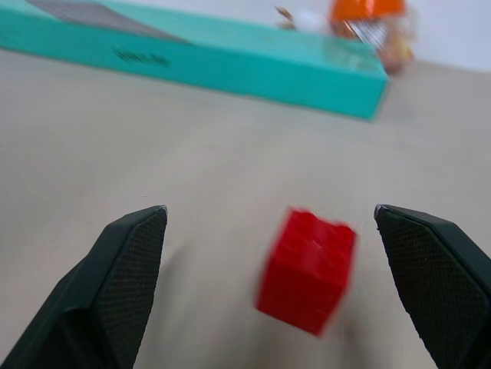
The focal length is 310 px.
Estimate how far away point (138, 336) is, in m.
0.074
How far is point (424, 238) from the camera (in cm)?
7.5
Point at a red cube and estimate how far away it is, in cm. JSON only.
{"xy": [307, 269], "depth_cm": 10.1}
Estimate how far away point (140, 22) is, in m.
0.327
